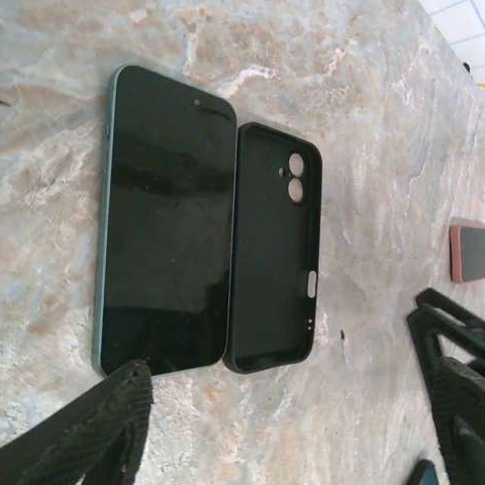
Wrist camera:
Q1. distance gripper fingertips→the case?
A1. 6.5 in

Q2. Suppose you drive the end effector forward by 2 in. Would you still come up short of the phone? (yes/no)
A2. yes

Q3. The phone sideways from the fingers: how far?
A3. left by 2.4 in

